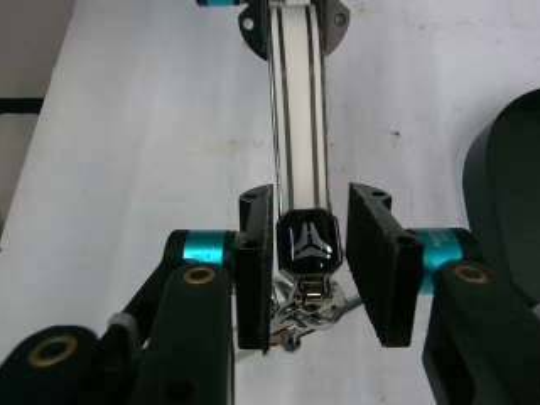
Which has more distance from the camera: the black cap at (307, 240) or point (193, 17)?

Probably point (193, 17).

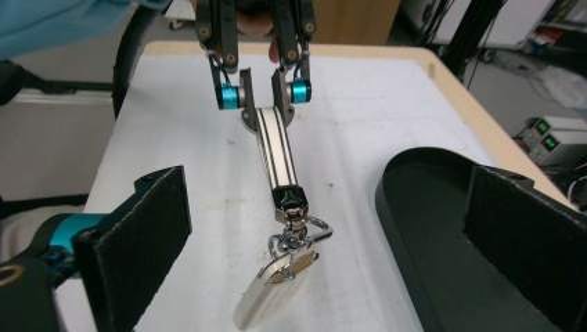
Which has more distance from the camera: point (519, 85) or point (22, 271)?

Probably point (519, 85).

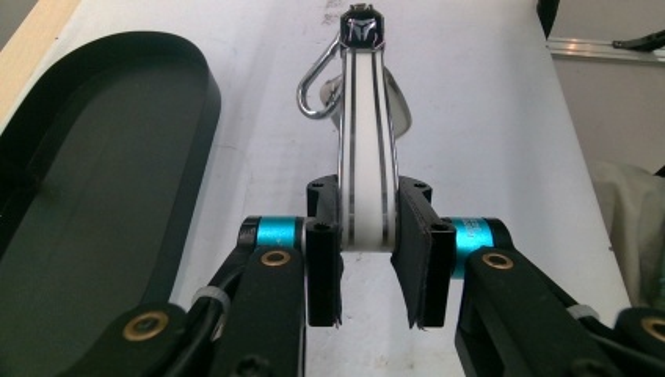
Which has more distance from the camera: point (35, 333) or point (629, 285)?

Probably point (629, 285).

